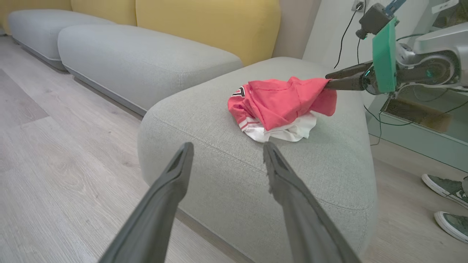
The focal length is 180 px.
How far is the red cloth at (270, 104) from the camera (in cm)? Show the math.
Real size ≈ 22.3 cm
Edges: (228, 109), (336, 97)
Size in the image = √((336 − 228)² + (109 − 97)²) = 109 px
Distance = focal length × real size ÷ size in the image = 180 × 22.3 ÷ 109 = 36.8 cm
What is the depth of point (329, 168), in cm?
32.9
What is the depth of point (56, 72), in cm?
128.4
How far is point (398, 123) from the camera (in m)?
1.120
